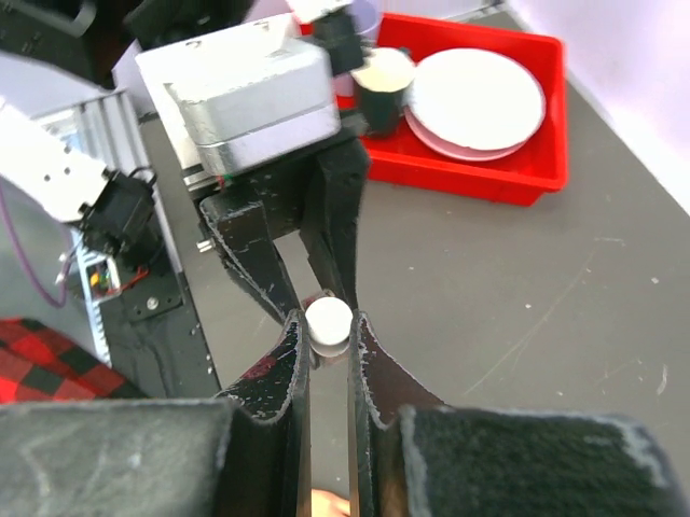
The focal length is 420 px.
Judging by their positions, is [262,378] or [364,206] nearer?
[262,378]

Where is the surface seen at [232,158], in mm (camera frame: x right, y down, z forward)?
(-31, -28, 115)

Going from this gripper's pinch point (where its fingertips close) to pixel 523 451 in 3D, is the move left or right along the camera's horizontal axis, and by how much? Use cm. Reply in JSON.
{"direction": "right", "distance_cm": 1.7}

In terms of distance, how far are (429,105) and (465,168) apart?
14.3 centimetres

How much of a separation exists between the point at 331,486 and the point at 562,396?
0.295m

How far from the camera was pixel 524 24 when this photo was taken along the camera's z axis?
792 mm

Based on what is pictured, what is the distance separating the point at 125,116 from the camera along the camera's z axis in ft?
2.230

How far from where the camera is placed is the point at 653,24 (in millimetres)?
590

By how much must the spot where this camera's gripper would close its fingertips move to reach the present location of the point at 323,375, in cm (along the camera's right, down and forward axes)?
(-2.2, 11.9, 36.9)

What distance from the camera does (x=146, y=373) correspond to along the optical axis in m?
0.509

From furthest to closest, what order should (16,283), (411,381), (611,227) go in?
(611,227) → (16,283) → (411,381)

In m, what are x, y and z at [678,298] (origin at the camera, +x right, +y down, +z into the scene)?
(0.452, 0.050, 0.565)

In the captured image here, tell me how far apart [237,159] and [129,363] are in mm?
485

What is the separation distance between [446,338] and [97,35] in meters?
0.470

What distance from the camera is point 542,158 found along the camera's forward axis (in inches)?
24.01

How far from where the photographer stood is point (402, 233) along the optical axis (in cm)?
60.0

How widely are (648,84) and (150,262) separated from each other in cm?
76.8

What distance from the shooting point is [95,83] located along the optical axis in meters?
0.209

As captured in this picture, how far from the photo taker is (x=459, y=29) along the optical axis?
2.190 ft

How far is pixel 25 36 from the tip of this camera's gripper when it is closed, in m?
0.195

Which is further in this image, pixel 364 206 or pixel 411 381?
pixel 364 206

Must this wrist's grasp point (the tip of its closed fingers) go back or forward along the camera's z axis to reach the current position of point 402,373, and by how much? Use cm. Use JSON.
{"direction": "back", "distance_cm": 5.7}

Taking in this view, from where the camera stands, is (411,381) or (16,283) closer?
(411,381)

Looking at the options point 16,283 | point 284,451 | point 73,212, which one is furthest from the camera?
point 16,283

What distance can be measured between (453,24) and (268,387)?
2.419ft

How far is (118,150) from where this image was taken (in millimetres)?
652

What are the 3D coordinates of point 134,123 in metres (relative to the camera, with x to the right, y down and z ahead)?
(-0.339, -0.224, 0.675)
